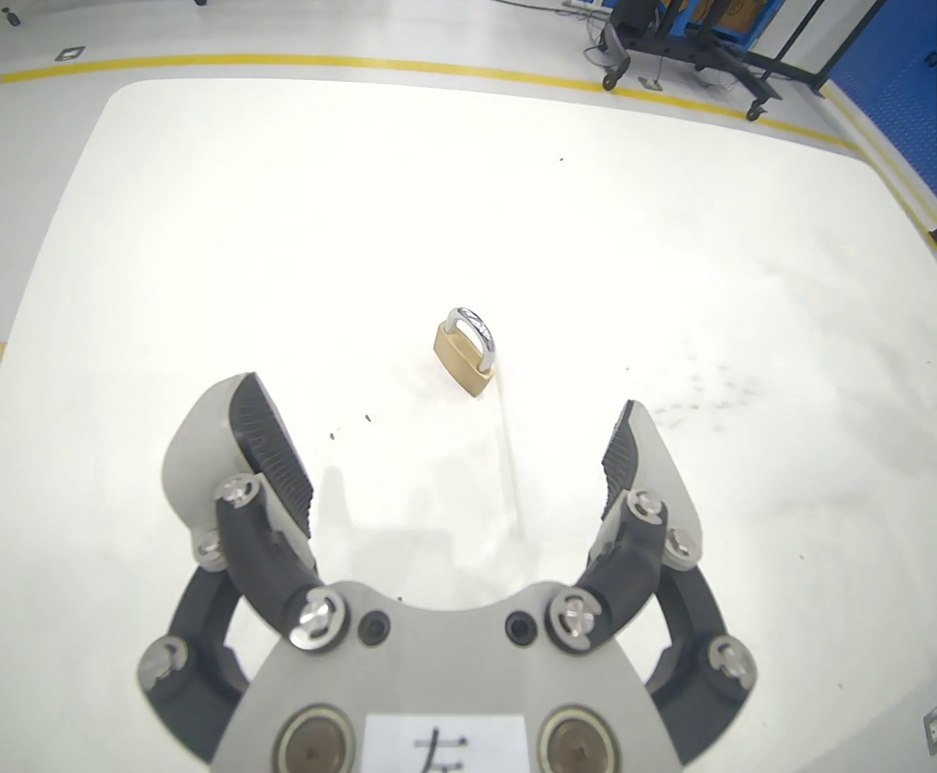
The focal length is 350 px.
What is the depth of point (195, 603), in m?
0.07
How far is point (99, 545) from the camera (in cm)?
17.0
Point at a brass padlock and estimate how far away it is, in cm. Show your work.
Position in the image: (470, 366)
Edges: (441, 323), (492, 374)
Apparent span = √((492 − 441)² + (374 − 323)²) = 72 px
Actual span ≈ 4.3 cm
Depth = focal length × actual span / apparent span = 350 × 4.3 / 72 = 20.9 cm
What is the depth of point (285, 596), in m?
0.07
